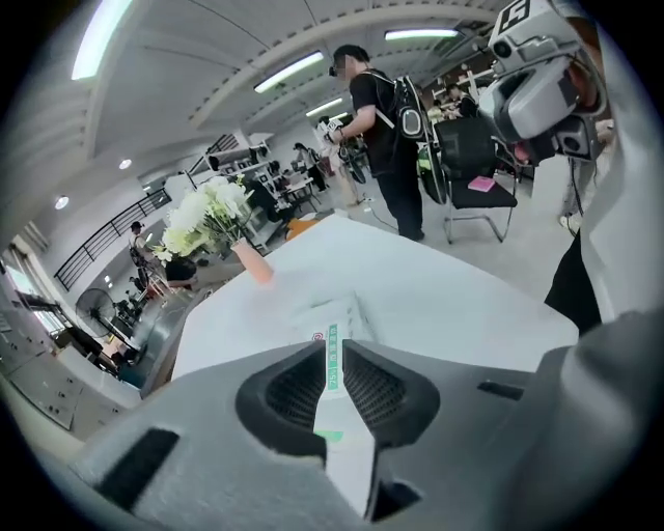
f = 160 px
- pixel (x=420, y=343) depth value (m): 0.17
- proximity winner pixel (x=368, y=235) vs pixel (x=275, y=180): pixel (x=368, y=235)
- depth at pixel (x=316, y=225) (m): 0.59
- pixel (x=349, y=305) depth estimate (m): 0.21
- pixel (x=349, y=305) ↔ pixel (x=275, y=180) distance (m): 3.87
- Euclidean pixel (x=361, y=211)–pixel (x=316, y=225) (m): 2.06
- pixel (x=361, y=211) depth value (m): 2.44
